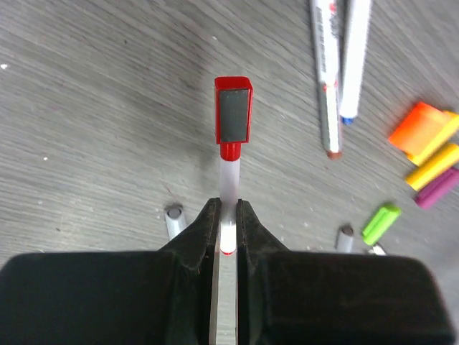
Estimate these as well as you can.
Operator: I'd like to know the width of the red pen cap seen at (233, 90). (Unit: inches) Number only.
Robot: 0.5
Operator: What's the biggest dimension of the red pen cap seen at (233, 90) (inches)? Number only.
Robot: 1.3
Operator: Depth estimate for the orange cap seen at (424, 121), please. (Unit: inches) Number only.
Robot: 6.9
